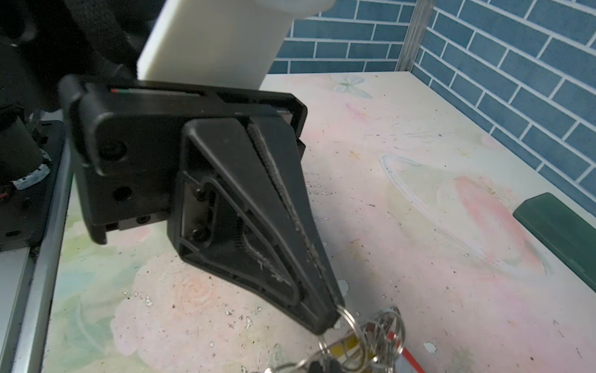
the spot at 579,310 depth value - 28.7 centimetres
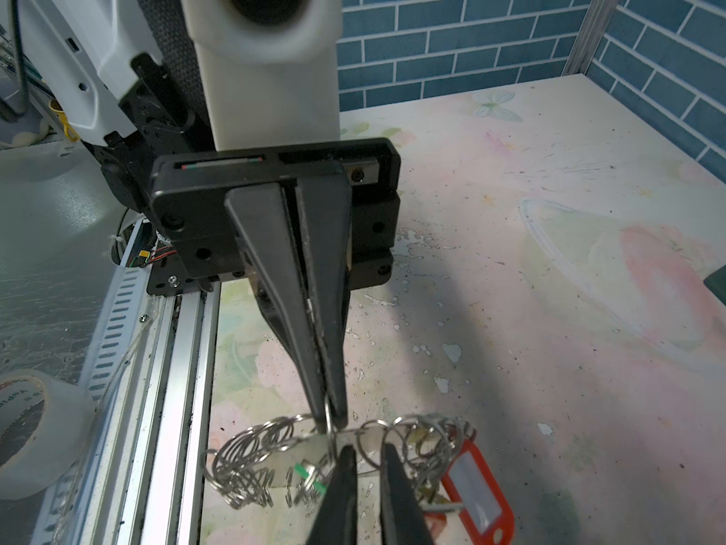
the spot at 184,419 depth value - 29.3 centimetres
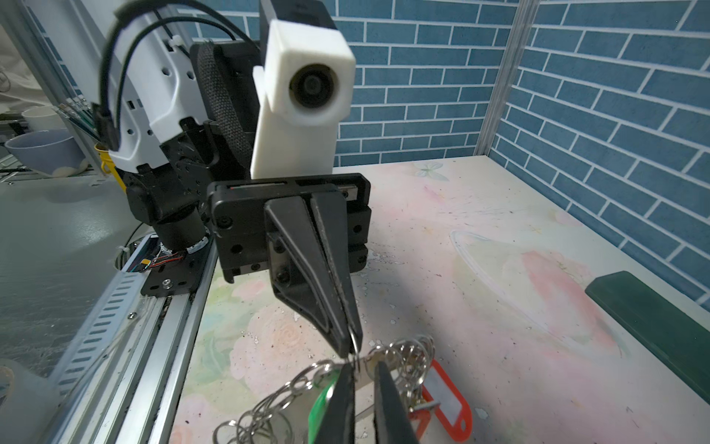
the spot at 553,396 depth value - 27.5 centimetres
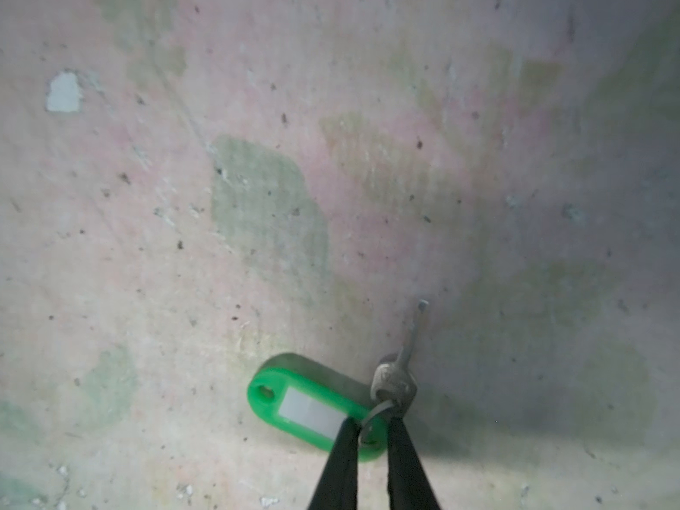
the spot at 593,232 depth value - 7.7 centimetres
